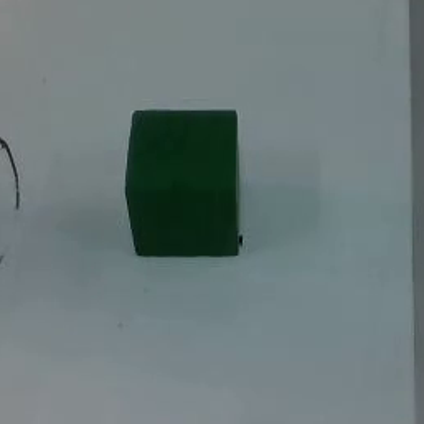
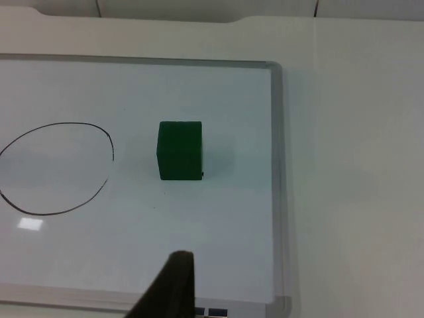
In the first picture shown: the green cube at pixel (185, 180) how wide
Close to 4.8 centimetres.
